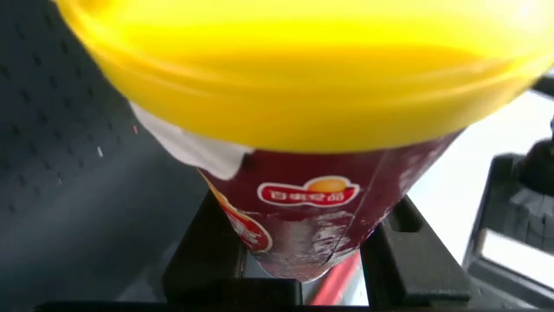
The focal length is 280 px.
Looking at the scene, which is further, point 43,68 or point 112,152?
point 112,152

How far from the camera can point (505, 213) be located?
0.440 metres

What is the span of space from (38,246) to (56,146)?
0.101 meters

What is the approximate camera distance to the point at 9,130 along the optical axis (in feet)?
0.828

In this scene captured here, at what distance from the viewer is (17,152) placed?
266 mm

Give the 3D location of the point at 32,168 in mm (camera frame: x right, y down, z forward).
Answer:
(-249, 9, 283)

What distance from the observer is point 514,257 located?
15.14 inches

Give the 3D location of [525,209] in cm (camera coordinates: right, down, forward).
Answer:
(38.9, 7.9, 44.1)

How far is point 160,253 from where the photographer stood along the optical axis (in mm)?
279

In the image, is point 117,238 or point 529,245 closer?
point 117,238

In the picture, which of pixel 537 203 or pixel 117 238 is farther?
pixel 537 203

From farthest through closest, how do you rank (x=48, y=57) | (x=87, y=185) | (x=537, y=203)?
(x=537, y=203) > (x=87, y=185) > (x=48, y=57)

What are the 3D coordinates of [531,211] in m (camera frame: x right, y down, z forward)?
(0.394, 0.082, 0.437)

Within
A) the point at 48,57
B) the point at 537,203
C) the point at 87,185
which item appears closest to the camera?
the point at 48,57

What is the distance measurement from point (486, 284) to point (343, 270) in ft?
0.859

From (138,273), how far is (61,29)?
23.3 centimetres

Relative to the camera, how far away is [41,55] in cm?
24.6

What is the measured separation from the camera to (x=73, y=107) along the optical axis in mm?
289

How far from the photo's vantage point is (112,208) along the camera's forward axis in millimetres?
305

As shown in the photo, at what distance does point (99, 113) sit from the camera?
31.7cm

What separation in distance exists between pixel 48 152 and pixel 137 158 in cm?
8.7

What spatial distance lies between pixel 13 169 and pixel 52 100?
0.252 feet

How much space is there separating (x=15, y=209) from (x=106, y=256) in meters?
0.109
